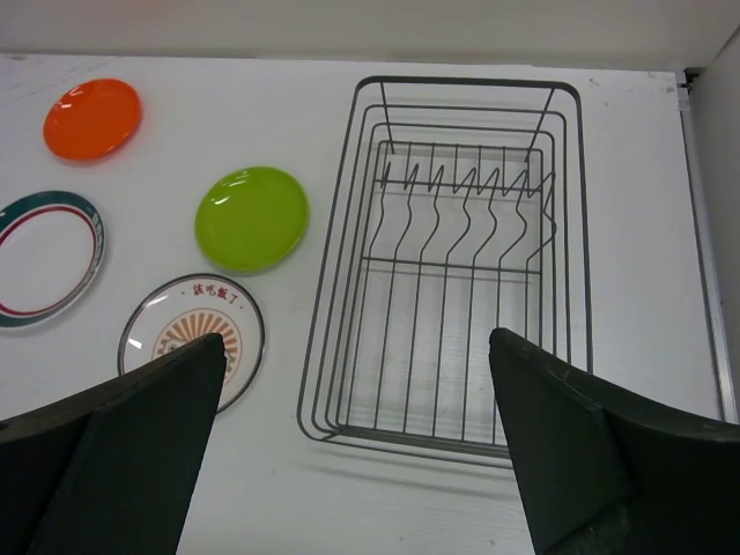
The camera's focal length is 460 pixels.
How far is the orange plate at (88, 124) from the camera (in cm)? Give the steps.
Actual size ≈ 15.2 cm
Opposite edges: (46, 143), (138, 97)
Size in pixels = sqrt((138 - 46)^2 + (143 - 97)^2) = 103 px
Depth = focal length * actual size / size in pixels = 460 * 15.2 / 103 = 67.9 cm
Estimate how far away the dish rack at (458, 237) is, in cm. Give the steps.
Actual size ≈ 31.8 cm
Opposite edges: (325, 246), (588, 283)
Size in pixels = sqrt((588 - 325)^2 + (283 - 246)^2) = 266 px
Depth = focal length * actual size / size in pixels = 460 * 31.8 / 266 = 55.0 cm
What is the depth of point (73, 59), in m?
0.75
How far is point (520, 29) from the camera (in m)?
0.62
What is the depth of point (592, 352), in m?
0.50
